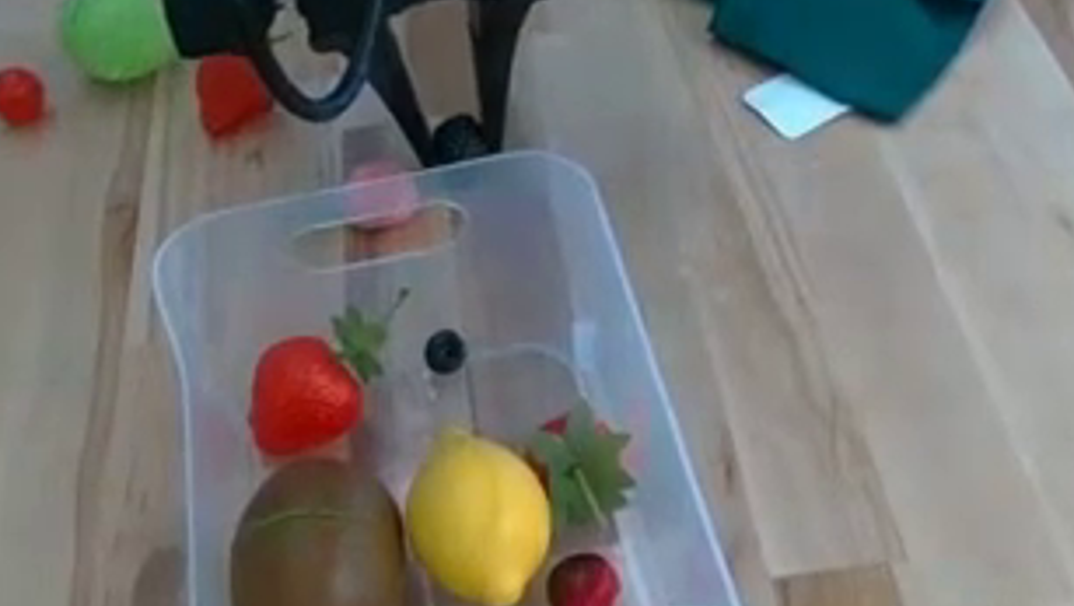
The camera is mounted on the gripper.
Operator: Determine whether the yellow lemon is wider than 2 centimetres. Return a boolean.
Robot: true
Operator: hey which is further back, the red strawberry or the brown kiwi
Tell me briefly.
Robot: I'd go with the red strawberry.
